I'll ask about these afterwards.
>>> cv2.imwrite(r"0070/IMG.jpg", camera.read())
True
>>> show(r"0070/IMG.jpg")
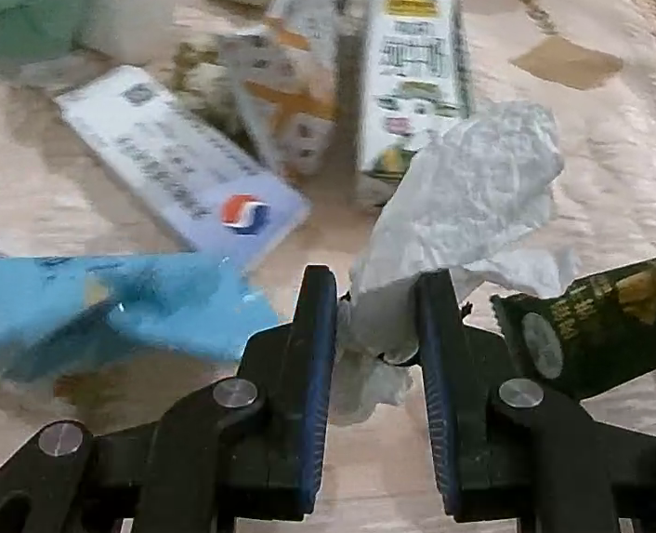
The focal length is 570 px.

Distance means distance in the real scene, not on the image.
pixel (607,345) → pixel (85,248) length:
20.0 cm.
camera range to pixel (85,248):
22.4 cm.
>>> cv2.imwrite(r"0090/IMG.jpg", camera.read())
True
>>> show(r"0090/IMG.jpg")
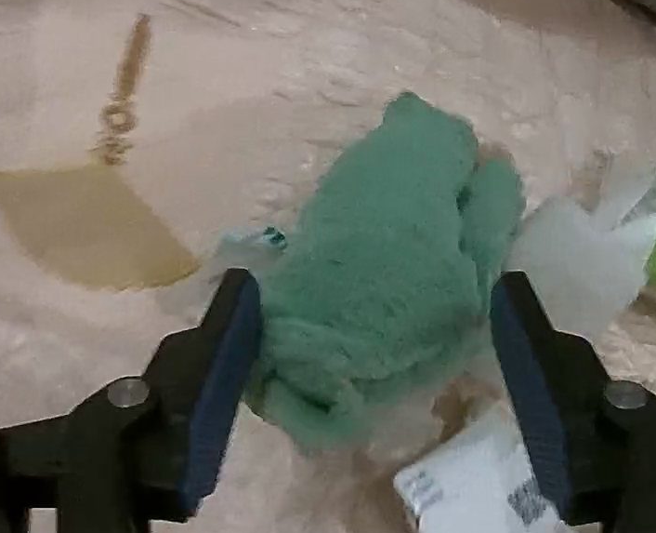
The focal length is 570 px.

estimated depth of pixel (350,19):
21.9 cm.
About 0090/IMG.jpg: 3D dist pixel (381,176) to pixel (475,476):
9.1 cm.
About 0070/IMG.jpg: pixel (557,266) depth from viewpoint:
13.2 cm.
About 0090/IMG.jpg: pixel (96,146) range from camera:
18.2 cm.
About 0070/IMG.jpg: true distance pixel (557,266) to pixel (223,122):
16.0 cm.
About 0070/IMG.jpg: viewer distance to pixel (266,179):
23.4 cm.
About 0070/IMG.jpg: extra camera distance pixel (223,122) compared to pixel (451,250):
11.5 cm.
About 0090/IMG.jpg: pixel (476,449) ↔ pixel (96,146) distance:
15.6 cm.
